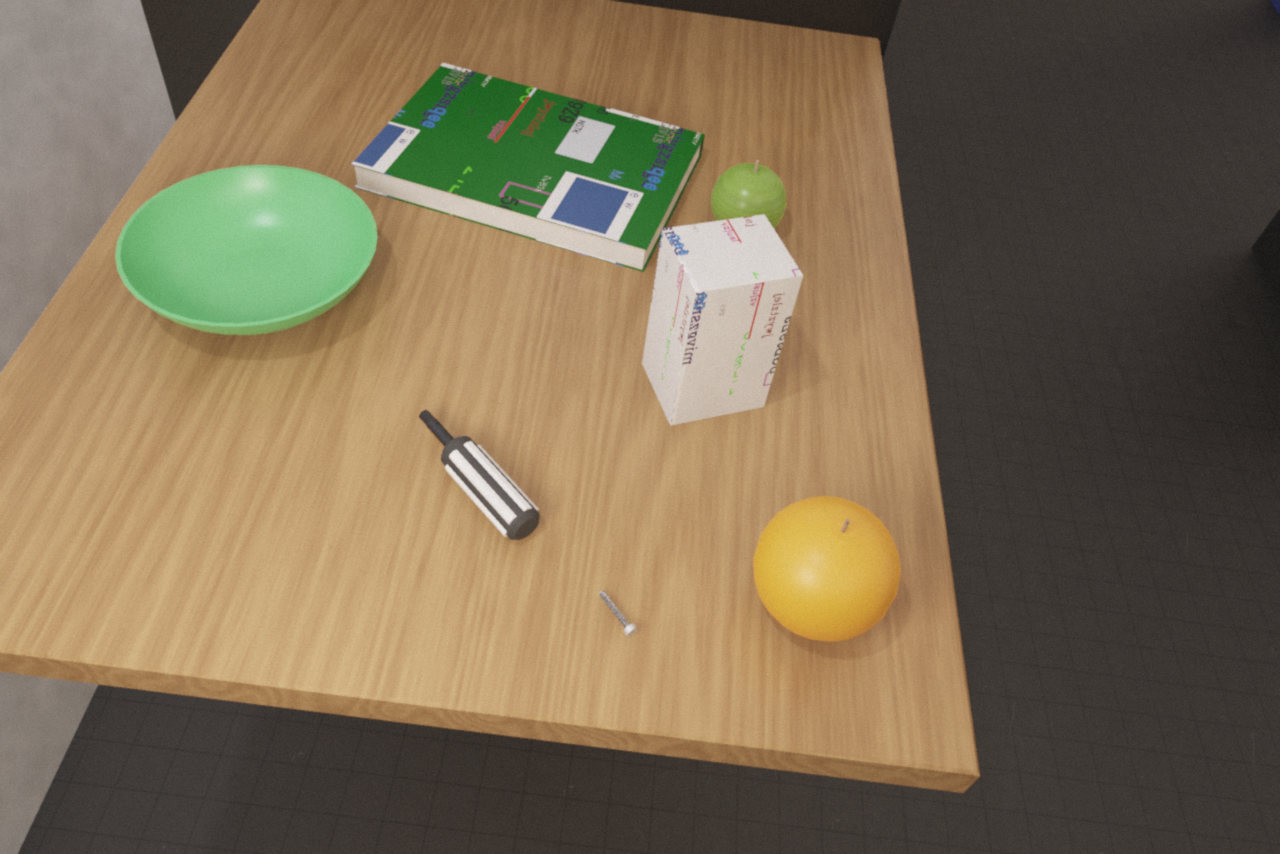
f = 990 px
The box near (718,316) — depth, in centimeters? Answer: 60.4 centimeters
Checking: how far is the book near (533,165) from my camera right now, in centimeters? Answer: 80.9 centimeters
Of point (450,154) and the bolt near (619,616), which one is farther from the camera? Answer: Point (450,154)
